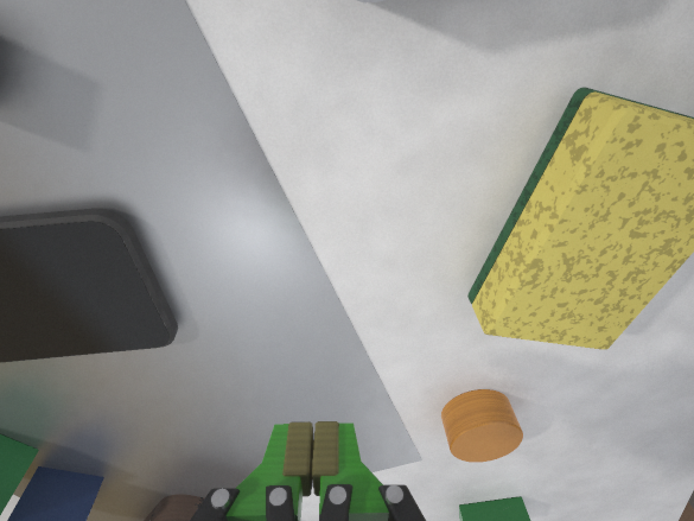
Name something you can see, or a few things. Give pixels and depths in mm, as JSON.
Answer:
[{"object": "sponge", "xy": [604, 221], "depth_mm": 139}, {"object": "block", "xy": [494, 519], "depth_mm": 317}, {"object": "cylinder", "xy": [481, 426], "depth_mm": 220}, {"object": "cube", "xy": [51, 509], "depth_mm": 246}]

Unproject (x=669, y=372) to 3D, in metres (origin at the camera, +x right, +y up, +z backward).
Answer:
(0.197, -0.068, -0.237)

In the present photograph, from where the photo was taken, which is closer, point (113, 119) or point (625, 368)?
point (113, 119)

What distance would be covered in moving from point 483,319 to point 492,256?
0.028m

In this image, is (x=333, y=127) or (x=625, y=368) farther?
(x=625, y=368)

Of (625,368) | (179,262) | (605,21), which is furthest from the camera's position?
(625,368)

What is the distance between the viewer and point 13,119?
135 millimetres

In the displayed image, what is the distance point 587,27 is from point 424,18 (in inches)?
2.12

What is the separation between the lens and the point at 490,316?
0.167 meters

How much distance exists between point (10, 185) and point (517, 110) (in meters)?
0.186

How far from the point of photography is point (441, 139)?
146 mm

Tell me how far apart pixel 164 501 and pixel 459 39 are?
339mm

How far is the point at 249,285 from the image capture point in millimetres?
181

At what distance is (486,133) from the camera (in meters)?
0.145

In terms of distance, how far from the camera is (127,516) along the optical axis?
0.307 meters

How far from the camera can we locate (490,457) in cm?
24.1

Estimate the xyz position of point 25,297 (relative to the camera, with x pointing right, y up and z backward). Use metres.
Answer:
(-0.133, -0.015, -0.168)

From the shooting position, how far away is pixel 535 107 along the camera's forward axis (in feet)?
0.460
